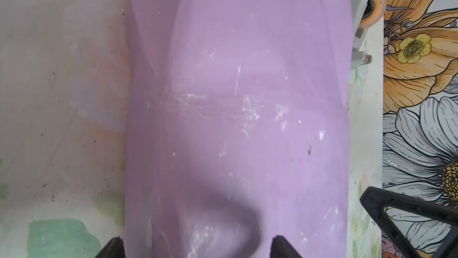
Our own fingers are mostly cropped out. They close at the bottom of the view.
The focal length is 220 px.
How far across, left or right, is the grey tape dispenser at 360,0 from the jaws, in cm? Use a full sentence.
The arm's lateral step to align the jaws with the grey tape dispenser at 360,0 is 20.6 cm to the right.
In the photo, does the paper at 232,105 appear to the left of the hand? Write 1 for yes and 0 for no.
0
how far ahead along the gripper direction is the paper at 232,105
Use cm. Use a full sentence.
The remaining forward travel before the fingers are even with the paper at 232,105 is 1.9 cm.
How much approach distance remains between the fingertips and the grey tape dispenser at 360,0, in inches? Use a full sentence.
The fingertips would draw level with the grey tape dispenser at 360,0 after a forward move of 9.8 in.
